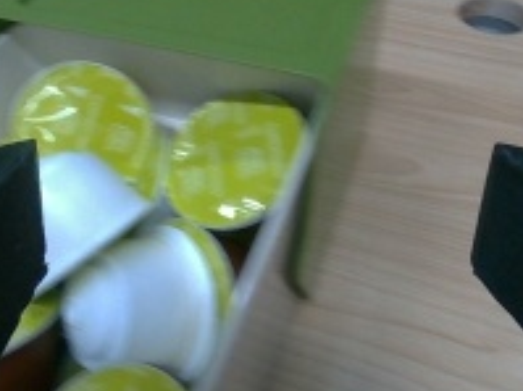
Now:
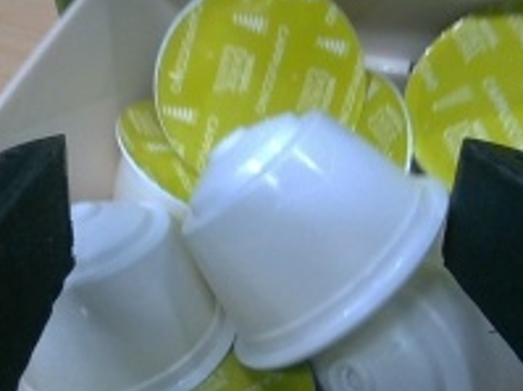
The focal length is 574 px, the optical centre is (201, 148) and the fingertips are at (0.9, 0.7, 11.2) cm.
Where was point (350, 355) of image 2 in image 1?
[75, 295]
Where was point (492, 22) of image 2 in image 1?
[225, 105]
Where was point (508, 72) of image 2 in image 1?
[224, 138]
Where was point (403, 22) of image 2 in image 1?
[182, 98]
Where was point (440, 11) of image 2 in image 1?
[201, 94]
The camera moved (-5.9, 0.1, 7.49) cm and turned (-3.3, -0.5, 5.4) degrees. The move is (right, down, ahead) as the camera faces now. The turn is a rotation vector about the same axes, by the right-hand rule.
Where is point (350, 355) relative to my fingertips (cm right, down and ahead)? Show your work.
Same point in image 1: (75, 295)
Lens distortion: small
Without the rotation = (75, 295) rotated by (3.3, 0.5, -5.4) degrees = (95, 271)
Disparity in x = 95 - 350 = -255 px
Pixels from centre = 95 - 201 = -106 px
Depth = (focal length · move right - pixels from centre · move ahead) / disparity = (574 · (-5.9) - (-106) · 7.49) / (-255) = (-3386.6 - (-793.94)) / (-255) = -2592.66 / (-255) = 10.2 cm
Right of the camera = (x - centre x) · depth / focal length = (350 - 201) · 10.2 / 574 = 2.6 cm
Down from the camera = (y - centre y) · depth / focal length = (355 - 148) · 10.2 / 574 = 3.7 cm
From the fingertips = (right, down, depth) - fingertips = (2.6, 3.7, 10.2) - (0.9, 0.7, 11.2) = (1.7, 3.0, -1.0) cm
Between the fingers? no
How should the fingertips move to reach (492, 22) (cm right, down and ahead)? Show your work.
Same point in image 1: (225, 105)
Lens distortion: small
Without the rotation = (225, 105) rotated by (3.3, 0.5, -5.4) degrees = (224, 69)
Disparity in x = 224 - 492 = -268 px
Pixels from centre = 224 - 201 = 23 px
Depth = (focal length · move right - pixels from centre · move ahead) / disparity = (574 · (-5.9) - 23 · 7.49) / (-268) = (-3386.6 - 172.27) / (-268) = -3558.87 / (-268) = 13.3 cm
Right of the camera = (x - centre x) · depth / focal length = (492 - 201) · 13.3 / 574 = 6.7 cm
Down from the camera = (y - centre y) · depth / focal length = (22 - 148) · 13.3 / 574 = -2.9 cm
From the fingertips = (right, down, depth) - fingertips = (6.7, -2.9, 13.3) - (0.9, 0.7, 11.2) = (5.8, -3.6, 2.1) cm
Between the fingers? no
